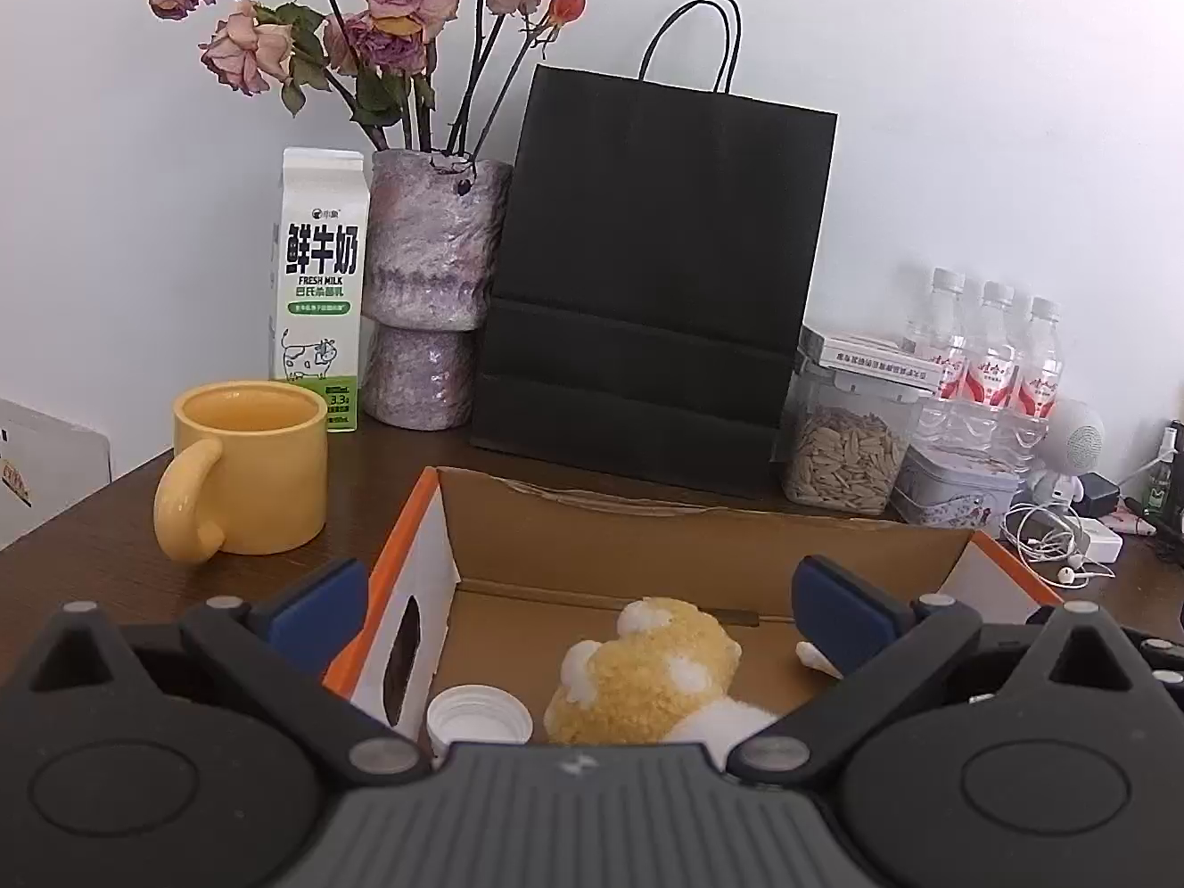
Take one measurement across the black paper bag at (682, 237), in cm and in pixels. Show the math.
Physical size ≈ 24.9 cm
Opposite edges: (508, 205), (812, 261)
Apparent size = √((812 − 508)² + (261 − 205)²) = 309 px
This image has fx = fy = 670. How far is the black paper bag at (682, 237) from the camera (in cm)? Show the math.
Distance from the camera = focal length × physical size / apparent size = 670 × 24.9 / 309 = 54.0 cm
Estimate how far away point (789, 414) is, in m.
0.568
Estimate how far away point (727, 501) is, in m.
0.534
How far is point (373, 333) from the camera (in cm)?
58.9
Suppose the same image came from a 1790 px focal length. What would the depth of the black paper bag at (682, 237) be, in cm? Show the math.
Distance from the camera = focal length × physical size / apparent size = 1790 × 24.9 / 309 = 144.2 cm
